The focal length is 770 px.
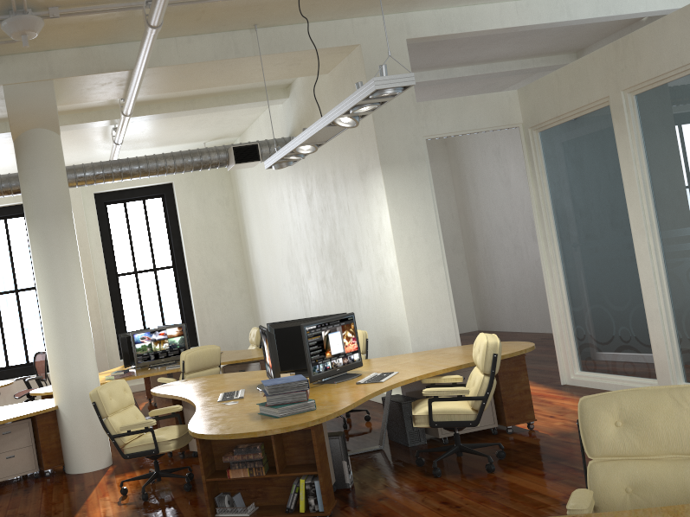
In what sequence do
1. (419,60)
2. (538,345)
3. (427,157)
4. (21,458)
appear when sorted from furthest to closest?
(538,345) > (419,60) > (427,157) > (21,458)

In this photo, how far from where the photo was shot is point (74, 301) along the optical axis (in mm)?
7805

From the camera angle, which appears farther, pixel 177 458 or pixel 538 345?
pixel 538 345

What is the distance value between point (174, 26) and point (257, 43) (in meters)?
1.01

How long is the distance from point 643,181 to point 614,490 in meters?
5.16

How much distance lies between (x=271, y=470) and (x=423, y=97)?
9.83m

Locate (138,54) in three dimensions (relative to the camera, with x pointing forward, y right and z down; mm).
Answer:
(7253, -1979, -1990)

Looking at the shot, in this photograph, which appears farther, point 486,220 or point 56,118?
point 486,220

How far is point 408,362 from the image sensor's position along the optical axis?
7.43 m

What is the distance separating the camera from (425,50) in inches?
429

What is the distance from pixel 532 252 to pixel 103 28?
376 inches

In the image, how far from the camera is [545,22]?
9639mm

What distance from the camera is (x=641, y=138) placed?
26.1 ft

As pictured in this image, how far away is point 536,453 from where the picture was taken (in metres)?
6.54

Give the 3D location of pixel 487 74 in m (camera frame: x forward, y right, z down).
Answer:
(12.54, 2.11, -2.80)

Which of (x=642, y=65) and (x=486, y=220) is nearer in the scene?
(x=642, y=65)

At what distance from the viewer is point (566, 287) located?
30.5 feet

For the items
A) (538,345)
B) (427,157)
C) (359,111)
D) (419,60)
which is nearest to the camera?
(359,111)

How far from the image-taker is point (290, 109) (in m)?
11.3

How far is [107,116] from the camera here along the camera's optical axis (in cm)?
1036

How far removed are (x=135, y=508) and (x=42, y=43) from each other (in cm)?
463

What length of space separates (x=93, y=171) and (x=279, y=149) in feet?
12.7

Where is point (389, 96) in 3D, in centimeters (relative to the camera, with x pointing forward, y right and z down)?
(585, 30, -119)
